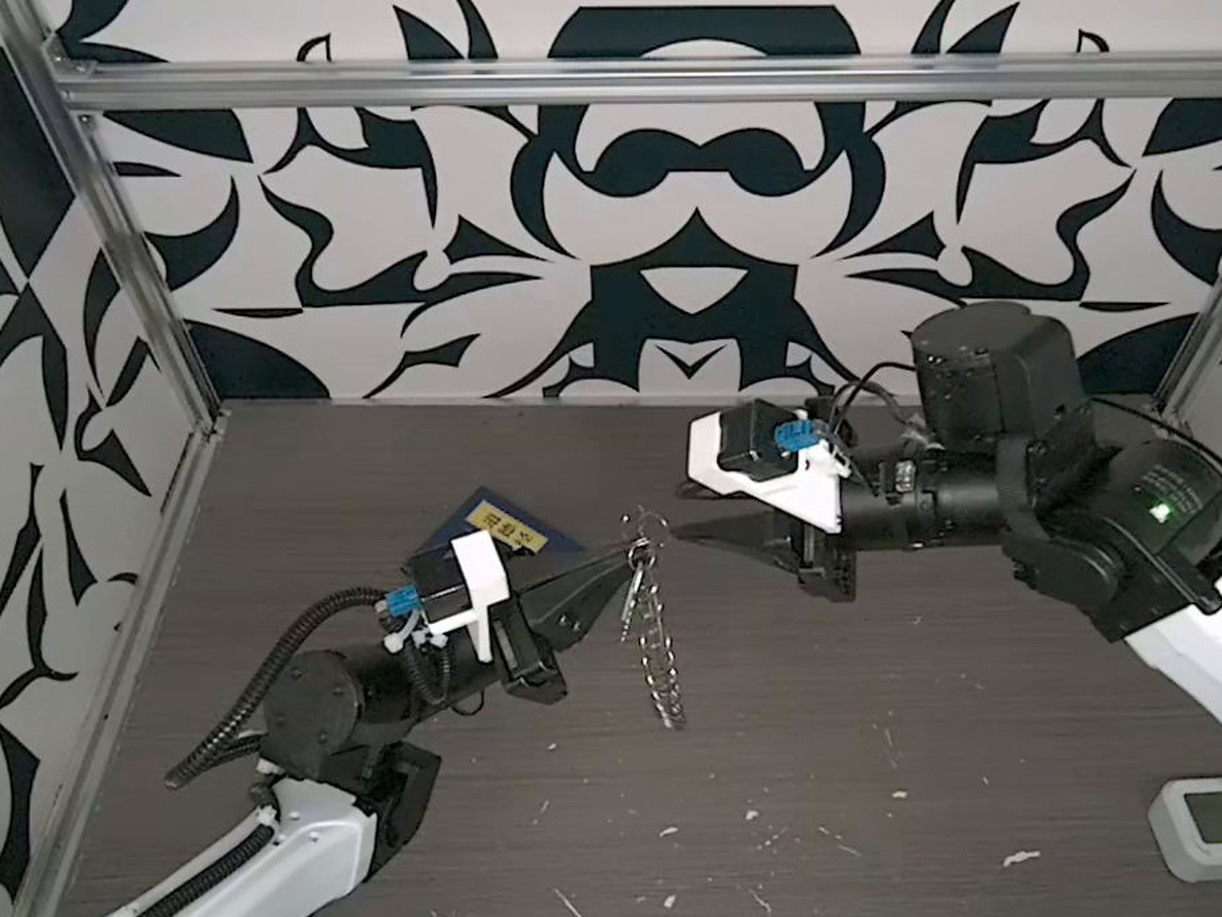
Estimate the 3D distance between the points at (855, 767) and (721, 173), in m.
0.601
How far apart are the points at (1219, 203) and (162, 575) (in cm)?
119.8
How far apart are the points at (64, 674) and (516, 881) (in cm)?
49.9
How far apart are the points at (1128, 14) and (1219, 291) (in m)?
0.360
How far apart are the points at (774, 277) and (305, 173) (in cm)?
50.2
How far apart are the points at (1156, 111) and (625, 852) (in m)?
0.866
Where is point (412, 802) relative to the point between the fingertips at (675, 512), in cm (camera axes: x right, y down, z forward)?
-16.0, 17.7, 2.3
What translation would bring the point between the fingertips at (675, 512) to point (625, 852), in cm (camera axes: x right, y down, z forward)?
-3.6, 29.9, 29.5
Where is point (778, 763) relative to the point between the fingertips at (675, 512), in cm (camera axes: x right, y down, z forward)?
10.4, 23.4, 34.4
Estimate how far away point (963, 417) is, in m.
0.478
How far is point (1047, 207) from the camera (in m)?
1.077
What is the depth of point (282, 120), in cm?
99.0
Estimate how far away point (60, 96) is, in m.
0.939
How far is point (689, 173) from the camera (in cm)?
104.4
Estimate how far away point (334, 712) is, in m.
0.544
